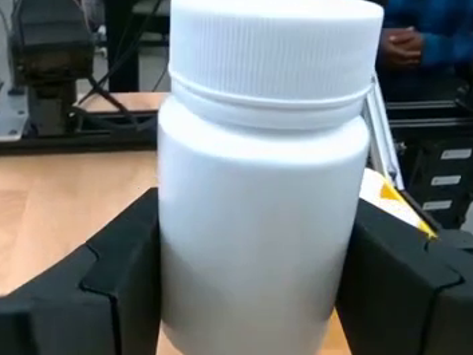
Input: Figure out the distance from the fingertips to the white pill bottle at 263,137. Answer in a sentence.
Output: Measured at the fingertips, my distance to the white pill bottle at 263,137 is 4.6 centimeters.
